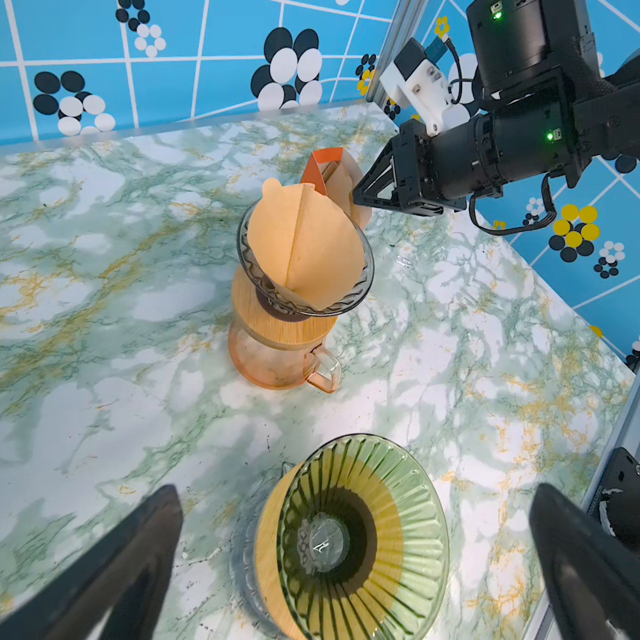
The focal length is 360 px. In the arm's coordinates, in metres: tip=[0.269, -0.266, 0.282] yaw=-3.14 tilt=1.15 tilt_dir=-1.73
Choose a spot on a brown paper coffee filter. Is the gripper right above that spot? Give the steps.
Brown paper coffee filter: pixel (301, 236)
Where the gripper would land: (275, 543)
Offset right in the picture ≈ -0.001 m
Offset up in the picture ≈ 0.214 m
Picture right, in the arm's axes = (cos(yaw), sin(yaw)) = (cos(-3.14), sin(-3.14)) = (-1.000, -0.002)
Picture up, in the arm's axes = (-sin(yaw), cos(yaw)) = (0.002, -1.000)
Move = offset right · picture right + offset up · picture up = -0.001 · (-1.000, -0.002) + 0.214 · (0.002, -1.000) = (0.001, -0.214) m
New position = tip + move = (0.269, -0.266) + (0.001, -0.214) = (0.270, -0.480) m
Distance to move = √(0.001² + (-0.214)²) = 0.214 m
Lined up (within 0.02 m)? 0.214 ≥ 0.02, so no
